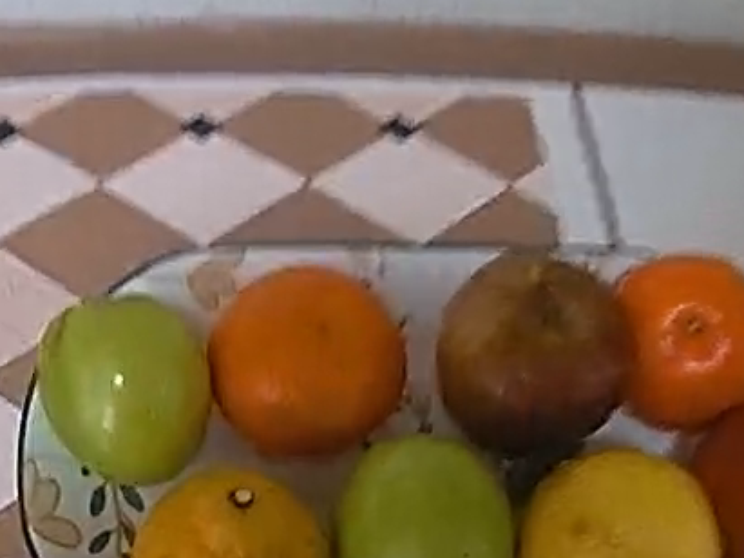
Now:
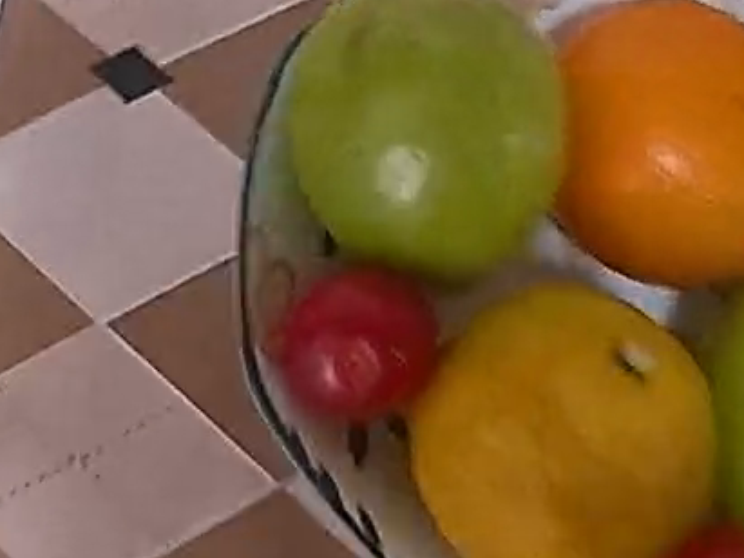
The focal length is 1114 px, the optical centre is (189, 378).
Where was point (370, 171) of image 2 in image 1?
[83, 419]
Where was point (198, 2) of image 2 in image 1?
[10, 328]
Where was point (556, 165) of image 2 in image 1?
[200, 396]
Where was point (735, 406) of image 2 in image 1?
[338, 519]
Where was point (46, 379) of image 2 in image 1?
out of view
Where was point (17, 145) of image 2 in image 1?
out of view
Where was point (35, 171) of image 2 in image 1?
out of view
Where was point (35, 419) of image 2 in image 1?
out of view
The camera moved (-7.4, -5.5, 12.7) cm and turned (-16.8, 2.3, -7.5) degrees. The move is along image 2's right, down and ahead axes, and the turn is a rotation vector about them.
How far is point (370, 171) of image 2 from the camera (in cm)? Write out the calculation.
Match in image 1: (83, 419)
Lens distortion: small
Corrected for the turn = (83, 419) rotated by (16.8, -2.3, 7.5) degrees = (50, 68)
Parallax in x = 50 - 370 = -320 px
Pixels from centre = 50 - 189 = -139 px
Depth = (focal length × move right - pixels from centre × move ahead) / parallax = (1114 × (-7.4) - (-139) × 12.7) / (-320) = (-8243.6 - (-1765.3)) / (-320) = -6478.3 / (-320) = 20.2 cm
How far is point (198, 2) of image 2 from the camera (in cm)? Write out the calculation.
Match in image 1: (10, 328)
Lens distortion: too large to triangulate
Depth by eye ≈ 25.8 cm
